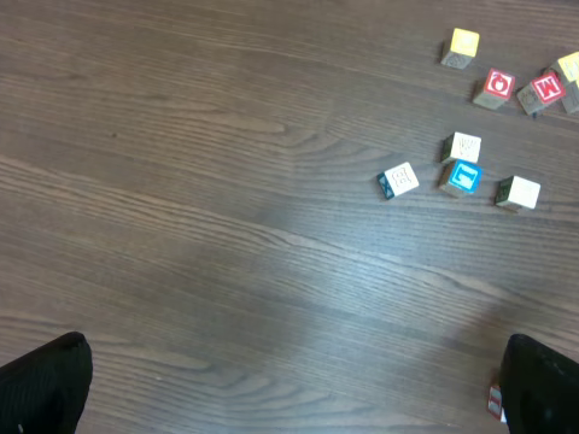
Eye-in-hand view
<question>To crop the lettered block at (461,48) out of the photo while keeping the small pale block at (397,180), which edge should you trim from: top or bottom?</question>
<answer>Top.</answer>
<question>If the camera wanted to lean toward the whitish block at (463,144), which way would it lean, right or left?</question>
<answer>Right.</answer>
<question>If each object's y is its pixel distance from the top edge of the image, which is farther from zero, the lettered block at (461,48) or the whitish block at (463,144)?</question>
<answer>The whitish block.</answer>
<question>Would the small pale block at (397,180) be left of centre in a horizontally flipped copy of this image?</question>
<answer>Yes.</answer>
